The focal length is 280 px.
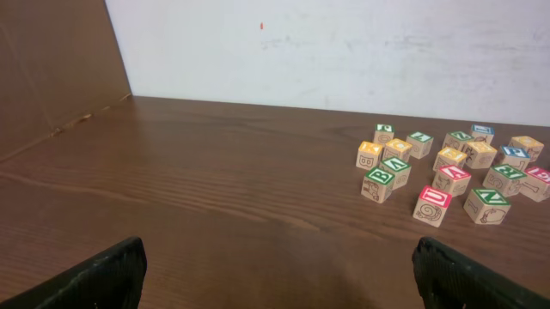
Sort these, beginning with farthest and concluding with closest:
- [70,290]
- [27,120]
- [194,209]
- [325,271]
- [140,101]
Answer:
[140,101] > [27,120] > [194,209] > [325,271] > [70,290]

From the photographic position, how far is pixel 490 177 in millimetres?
369

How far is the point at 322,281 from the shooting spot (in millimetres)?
264

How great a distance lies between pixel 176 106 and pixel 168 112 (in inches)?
1.41

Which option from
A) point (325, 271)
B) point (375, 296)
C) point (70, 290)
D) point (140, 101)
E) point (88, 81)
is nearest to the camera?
point (70, 290)

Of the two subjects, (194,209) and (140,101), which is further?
(140,101)

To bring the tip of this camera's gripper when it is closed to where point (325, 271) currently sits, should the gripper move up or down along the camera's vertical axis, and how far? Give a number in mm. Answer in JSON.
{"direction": "down", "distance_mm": 81}

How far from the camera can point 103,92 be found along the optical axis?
2.067 ft

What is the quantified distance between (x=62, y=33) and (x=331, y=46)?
20.31 inches

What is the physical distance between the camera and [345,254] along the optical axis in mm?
290

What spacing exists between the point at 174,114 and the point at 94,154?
0.600 feet

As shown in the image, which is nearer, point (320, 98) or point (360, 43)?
point (360, 43)

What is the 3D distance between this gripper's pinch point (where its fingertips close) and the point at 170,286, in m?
0.215

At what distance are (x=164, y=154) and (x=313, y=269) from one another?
31.4 centimetres

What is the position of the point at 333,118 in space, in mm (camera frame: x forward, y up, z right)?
(575, 74, 117)

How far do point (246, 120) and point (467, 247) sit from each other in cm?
42.1

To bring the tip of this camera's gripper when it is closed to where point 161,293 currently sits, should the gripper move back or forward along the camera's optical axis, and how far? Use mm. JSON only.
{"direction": "forward", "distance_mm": 161}

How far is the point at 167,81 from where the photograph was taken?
671 millimetres

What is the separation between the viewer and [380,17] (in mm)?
505

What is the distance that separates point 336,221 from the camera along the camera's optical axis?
33.1 cm

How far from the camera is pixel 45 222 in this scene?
1.098ft

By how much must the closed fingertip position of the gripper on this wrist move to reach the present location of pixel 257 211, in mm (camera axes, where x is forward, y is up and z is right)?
(252, -37, -24)

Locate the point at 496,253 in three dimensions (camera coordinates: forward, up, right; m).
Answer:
(0.288, -0.103, 0.228)

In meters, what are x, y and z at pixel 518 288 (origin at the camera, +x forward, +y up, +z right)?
(0.062, -0.030, 0.054)

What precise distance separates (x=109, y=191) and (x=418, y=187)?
0.426m

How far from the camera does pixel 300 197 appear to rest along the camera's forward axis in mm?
366

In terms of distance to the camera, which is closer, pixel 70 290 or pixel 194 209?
pixel 70 290
